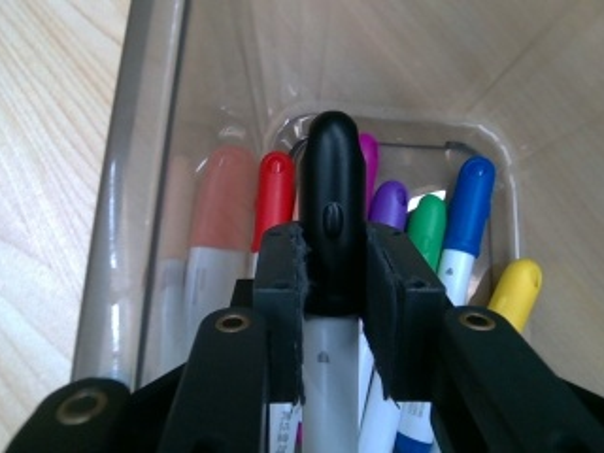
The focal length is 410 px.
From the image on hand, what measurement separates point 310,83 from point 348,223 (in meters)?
0.12

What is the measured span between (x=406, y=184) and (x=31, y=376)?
0.633 ft

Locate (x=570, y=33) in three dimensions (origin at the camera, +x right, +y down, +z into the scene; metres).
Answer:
(0.133, -0.096, 0.203)

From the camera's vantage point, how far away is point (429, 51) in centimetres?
19.8

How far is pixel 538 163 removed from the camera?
20.6 cm

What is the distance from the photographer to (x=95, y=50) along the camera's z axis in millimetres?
206

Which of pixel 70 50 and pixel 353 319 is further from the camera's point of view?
pixel 70 50

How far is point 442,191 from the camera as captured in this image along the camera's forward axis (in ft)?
0.67

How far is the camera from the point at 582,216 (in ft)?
0.68

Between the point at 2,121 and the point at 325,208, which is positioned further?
the point at 2,121

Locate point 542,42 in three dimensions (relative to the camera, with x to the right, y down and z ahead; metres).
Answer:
(0.119, -0.091, 0.202)

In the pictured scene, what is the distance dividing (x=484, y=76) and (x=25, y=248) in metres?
0.23

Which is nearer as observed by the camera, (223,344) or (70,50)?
(223,344)

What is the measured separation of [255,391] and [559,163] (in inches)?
8.33

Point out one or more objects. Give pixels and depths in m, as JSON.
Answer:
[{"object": "black-capped marker", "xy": [333, 189], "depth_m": 0.099}]

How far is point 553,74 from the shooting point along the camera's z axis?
20.4 centimetres

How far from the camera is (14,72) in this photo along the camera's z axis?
20.1 cm

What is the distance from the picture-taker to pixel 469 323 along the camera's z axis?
0.07 meters
